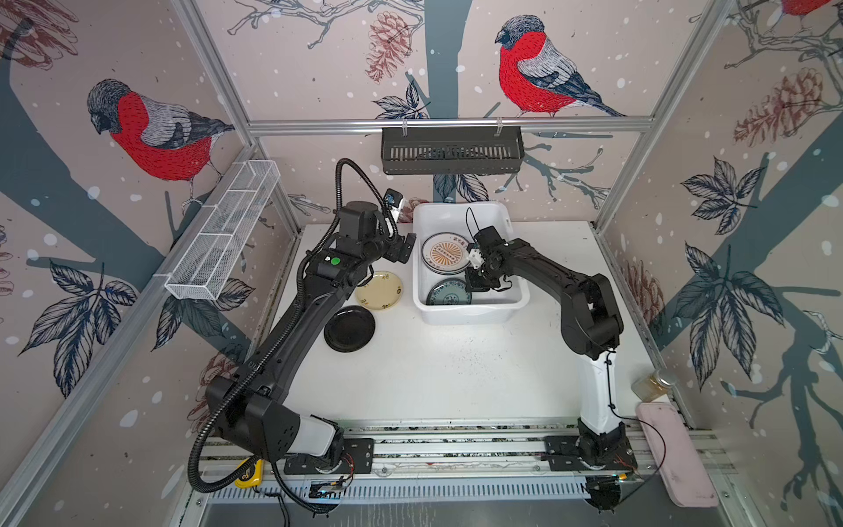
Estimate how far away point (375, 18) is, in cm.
77.7
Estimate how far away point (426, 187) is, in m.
1.150
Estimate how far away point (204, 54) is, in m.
0.782
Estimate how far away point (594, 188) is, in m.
1.151
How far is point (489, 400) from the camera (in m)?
0.839
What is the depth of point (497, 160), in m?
0.943
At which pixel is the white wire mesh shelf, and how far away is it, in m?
(197, 275), 0.706 m
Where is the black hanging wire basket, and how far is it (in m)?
(423, 150), 1.080 m
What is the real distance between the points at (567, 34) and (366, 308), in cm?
92.4
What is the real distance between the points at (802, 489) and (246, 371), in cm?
98.6
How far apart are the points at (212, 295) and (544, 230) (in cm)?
107.5
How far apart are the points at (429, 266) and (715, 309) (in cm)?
75.2
